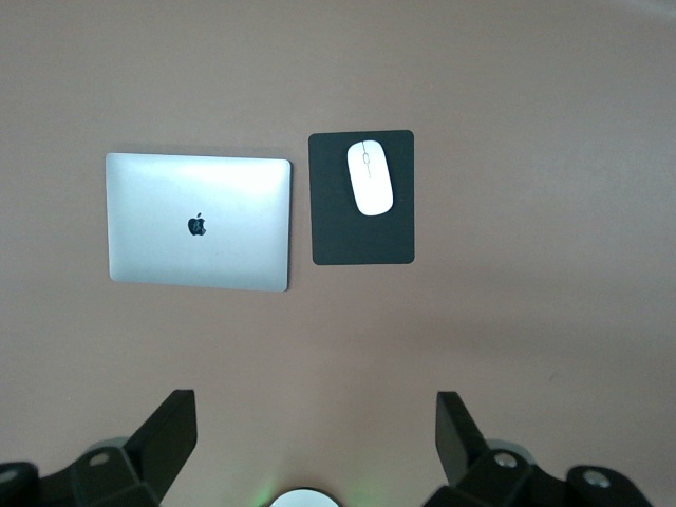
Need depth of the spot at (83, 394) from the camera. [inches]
That's 28.8in.
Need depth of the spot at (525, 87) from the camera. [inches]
That's 24.1in.
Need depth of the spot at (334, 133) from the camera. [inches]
That's 25.2in.
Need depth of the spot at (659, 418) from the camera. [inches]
That's 26.5in.
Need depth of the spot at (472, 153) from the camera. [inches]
That's 24.8in.
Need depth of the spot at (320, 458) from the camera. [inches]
That's 28.3in.
